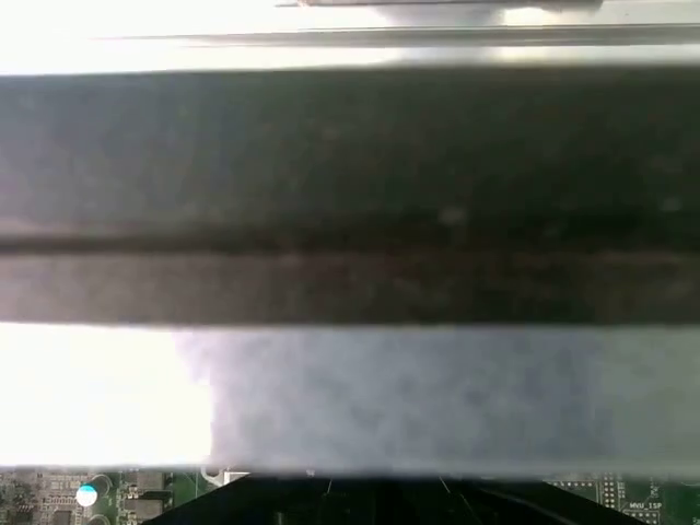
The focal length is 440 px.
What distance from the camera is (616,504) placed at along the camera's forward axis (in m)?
0.159

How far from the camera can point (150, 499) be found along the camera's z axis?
16.2 centimetres

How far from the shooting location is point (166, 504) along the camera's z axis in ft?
0.533

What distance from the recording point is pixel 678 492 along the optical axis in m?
0.159

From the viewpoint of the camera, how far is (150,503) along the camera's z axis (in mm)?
161

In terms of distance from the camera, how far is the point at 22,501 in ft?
0.545

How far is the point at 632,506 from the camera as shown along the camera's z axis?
159mm

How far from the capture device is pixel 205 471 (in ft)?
0.535

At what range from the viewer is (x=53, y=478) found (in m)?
0.166
